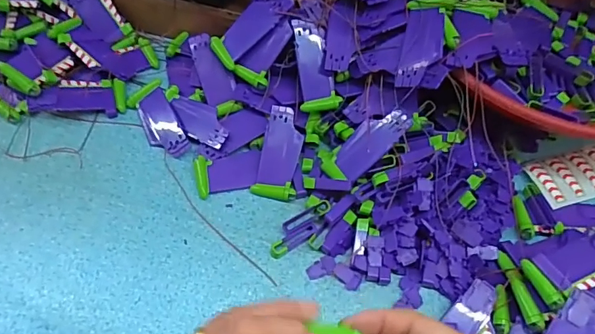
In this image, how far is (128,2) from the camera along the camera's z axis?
0.51m

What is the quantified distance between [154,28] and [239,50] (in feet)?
0.44

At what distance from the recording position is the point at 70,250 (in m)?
0.40

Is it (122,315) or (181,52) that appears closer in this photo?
(122,315)

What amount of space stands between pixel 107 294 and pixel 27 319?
62mm

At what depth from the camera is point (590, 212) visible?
1.445ft

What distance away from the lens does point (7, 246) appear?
1.307 feet

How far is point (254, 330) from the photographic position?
0.654ft

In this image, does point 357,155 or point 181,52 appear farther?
point 181,52

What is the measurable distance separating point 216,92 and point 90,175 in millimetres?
146

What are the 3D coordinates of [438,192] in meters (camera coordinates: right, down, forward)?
(0.124, 0.023, 0.402)

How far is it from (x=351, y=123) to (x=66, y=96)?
286 mm

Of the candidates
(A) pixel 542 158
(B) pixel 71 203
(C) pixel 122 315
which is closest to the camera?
(C) pixel 122 315

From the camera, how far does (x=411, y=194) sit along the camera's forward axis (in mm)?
400

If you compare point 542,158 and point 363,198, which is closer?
point 363,198

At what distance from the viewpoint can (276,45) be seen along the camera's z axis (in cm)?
44.3

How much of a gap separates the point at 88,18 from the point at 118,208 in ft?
0.74

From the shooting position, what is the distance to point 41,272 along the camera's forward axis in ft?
1.27

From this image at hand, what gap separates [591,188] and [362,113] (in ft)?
0.78

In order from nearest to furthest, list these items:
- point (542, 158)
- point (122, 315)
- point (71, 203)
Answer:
point (122, 315) → point (71, 203) → point (542, 158)

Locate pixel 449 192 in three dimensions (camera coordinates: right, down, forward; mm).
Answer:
(135, 23, 406)

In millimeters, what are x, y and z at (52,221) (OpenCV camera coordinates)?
(-221, 50, 413)

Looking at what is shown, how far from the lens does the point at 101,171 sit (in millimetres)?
440
